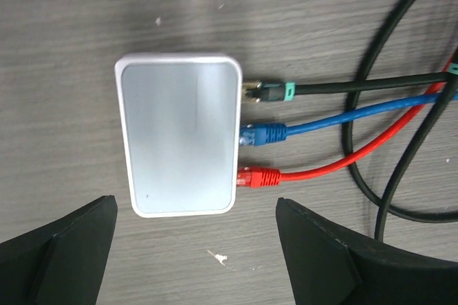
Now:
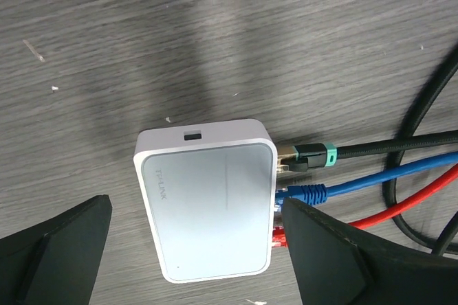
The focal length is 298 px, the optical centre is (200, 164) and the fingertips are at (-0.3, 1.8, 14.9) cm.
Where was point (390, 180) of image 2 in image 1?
[347, 122]
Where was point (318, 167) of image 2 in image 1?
[277, 100]
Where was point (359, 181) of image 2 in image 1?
[317, 122]
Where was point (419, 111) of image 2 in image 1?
[373, 54]
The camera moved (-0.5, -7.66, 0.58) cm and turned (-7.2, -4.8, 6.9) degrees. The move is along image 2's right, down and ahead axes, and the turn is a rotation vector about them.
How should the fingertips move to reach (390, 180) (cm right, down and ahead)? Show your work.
Same point in image 1: (347, 122)
Lens distortion: small
With the camera's turn undone = (347, 122) rotated by (7.2, 4.8, -6.9) degrees = (376, 59)
Shift in y = 59 - 180 = -121 px
Pixels from centre = 59 - 164 = -105 px
Depth = (focal length · move down - pixels from centre · move ahead) / shift = (298 · (-7.66) - (-105) · 0.58) / (-121) = (-2282.68 - (-60.9)) / (-121) = -2221.78 / (-121) = 18.4 cm
Right of the camera = (x - centre x) · depth / focal length = (390 - 200) · 18.4 / 298 = 11.7 cm
Down from the camera = (y - centre y) · depth / focal length = (180 - 164) · 18.4 / 298 = 1.0 cm
From the fingertips = (right, down, depth) - fingertips = (11.7, 1.0, 18.4) - (-0.3, 1.8, 14.9) = (12.0, -0.8, 3.5) cm
Between the fingers? no
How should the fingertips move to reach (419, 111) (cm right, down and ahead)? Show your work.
Same point in image 1: (373, 54)
Lens distortion: small
With the camera's turn undone = (373, 54) rotated by (7.2, 4.8, -6.9) degrees = (402, -23)
Shift in y = -23 - 111 = -134 px
Pixels from centre = -23 - 164 = -187 px
Depth = (focal length · move down - pixels from centre · move ahead) / shift = (298 · (-7.66) - (-187) · 0.58) / (-134) = (-2282.68 - (-108.46)) / (-134) = -2174.22 / (-134) = 16.2 cm
Right of the camera = (x - centre x) · depth / focal length = (419 - 200) · 16.2 / 298 = 11.9 cm
Down from the camera = (y - centre y) · depth / focal length = (111 - 164) · 16.2 / 298 = -2.9 cm
From the fingertips = (right, down, depth) - fingertips = (11.9, -2.9, 16.2) - (-0.3, 1.8, 14.9) = (12.2, -4.7, 1.3) cm
Between the fingers? no
